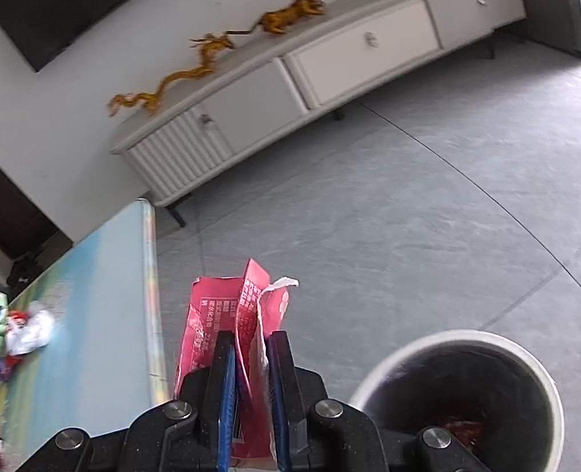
Roughly how far is the spot at (x=202, y=25) from the spot at (x=308, y=470) in the actual scene? Measure in centimeters.
Answer: I'd say 138.3 cm.
Which one is more distant from the lens: the spot at (x=537, y=160) or the spot at (x=408, y=380)?
Answer: The spot at (x=537, y=160) is further.
What distance is the spot at (x=360, y=171) from the camera at? Measure in centimeters.
Answer: The camera is 108.0 cm from the spot at (x=360, y=171).
Depth ordering question: the spot at (x=308, y=470) in front of the spot at (x=171, y=75) relative to the camera? True or false?
Answer: True.
Is the gap between the camera and the spot at (x=202, y=25) smaller than 280 cm? True or false?
Answer: True.
Checking: how far is the spot at (x=140, y=80) from my camera right now? Measure in centimeters.
Answer: Looks like 117.2 cm.
